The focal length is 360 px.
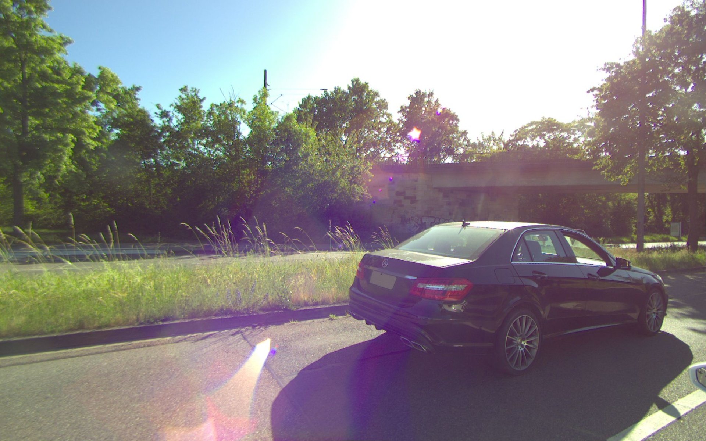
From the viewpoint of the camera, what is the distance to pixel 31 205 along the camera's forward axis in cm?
3227

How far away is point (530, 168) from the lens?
28301 millimetres

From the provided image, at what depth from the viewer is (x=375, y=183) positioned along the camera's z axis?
31.3m

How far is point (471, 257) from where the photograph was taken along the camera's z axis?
344 centimetres

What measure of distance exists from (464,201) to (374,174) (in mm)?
8708

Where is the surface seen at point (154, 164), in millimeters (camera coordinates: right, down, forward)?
(-13533, -3813, 24395)

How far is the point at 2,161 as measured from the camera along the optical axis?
1631cm

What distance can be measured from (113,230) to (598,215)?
188 ft

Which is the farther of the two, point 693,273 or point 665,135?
point 665,135

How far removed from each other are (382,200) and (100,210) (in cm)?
2084

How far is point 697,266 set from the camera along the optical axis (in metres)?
12.7

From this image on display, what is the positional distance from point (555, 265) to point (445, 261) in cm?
205

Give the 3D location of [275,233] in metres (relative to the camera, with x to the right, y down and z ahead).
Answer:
(-5.45, 0.66, 24.49)

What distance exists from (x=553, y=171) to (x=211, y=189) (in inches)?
981

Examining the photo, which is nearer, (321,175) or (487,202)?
(321,175)

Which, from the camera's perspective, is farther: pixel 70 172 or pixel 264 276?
pixel 70 172

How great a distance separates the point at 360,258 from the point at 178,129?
85.2 feet

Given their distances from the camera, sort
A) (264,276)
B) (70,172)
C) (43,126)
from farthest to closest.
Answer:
(43,126)
(70,172)
(264,276)

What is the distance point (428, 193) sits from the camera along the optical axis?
30.5 meters

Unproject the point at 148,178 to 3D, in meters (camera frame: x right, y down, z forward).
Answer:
(-13.84, -2.87, 24.15)

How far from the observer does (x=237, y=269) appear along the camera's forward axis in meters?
7.25

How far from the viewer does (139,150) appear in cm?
2370

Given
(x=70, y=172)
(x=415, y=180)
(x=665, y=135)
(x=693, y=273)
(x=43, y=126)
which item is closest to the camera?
(x=693, y=273)
